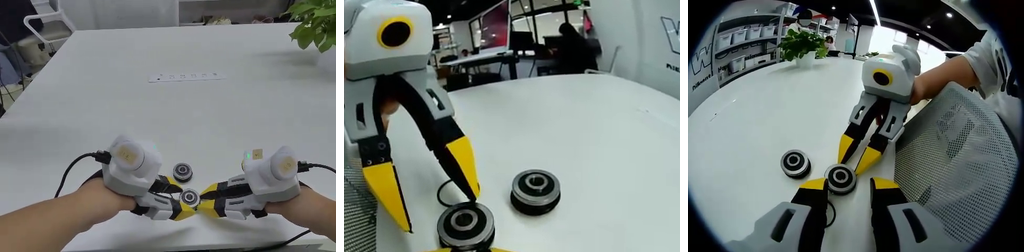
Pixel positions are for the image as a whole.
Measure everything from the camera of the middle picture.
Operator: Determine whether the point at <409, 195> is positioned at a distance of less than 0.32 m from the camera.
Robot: Yes
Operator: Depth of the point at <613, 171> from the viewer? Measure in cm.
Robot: ~19.2 cm
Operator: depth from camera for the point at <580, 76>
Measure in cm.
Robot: ~86.8 cm
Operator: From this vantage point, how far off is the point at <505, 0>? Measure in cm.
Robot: ~63.1 cm
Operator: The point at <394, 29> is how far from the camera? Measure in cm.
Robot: ~10.1 cm
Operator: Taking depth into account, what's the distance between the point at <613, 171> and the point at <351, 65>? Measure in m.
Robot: ~0.272 m
